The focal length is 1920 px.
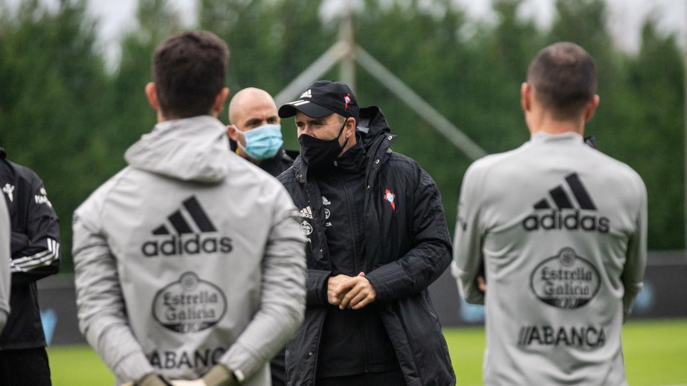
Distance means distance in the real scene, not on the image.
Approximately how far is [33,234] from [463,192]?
420cm

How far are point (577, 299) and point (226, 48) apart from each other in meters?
1.58

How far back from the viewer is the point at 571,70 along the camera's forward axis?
7.08 meters

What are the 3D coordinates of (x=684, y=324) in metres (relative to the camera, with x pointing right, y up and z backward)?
(6.24, -2.40, -35.09)

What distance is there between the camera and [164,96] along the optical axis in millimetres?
6637

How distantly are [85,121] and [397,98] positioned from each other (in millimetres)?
10030

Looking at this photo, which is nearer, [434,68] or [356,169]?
[356,169]

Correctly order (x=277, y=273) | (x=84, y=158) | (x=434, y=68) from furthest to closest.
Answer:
(x=434, y=68) > (x=84, y=158) > (x=277, y=273)

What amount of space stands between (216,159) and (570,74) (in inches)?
54.7

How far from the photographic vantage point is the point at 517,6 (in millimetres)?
55687

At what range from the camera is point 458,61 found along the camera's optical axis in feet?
178

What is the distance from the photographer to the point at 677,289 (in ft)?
121

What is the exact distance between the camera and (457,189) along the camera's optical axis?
170 ft

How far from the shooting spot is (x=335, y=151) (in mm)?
10016

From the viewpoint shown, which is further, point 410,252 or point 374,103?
point 374,103

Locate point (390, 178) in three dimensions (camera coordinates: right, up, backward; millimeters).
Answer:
(247, 78, -10047)

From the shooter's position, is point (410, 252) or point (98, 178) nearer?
point (410, 252)

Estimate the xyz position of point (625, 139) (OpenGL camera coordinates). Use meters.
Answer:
(8.13, 1.53, -55.41)

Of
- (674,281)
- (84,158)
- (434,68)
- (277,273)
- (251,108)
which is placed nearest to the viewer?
(277,273)

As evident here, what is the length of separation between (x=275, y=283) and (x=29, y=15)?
130 ft

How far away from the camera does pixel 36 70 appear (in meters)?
43.8

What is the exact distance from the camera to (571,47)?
23.6 ft

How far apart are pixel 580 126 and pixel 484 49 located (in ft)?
156
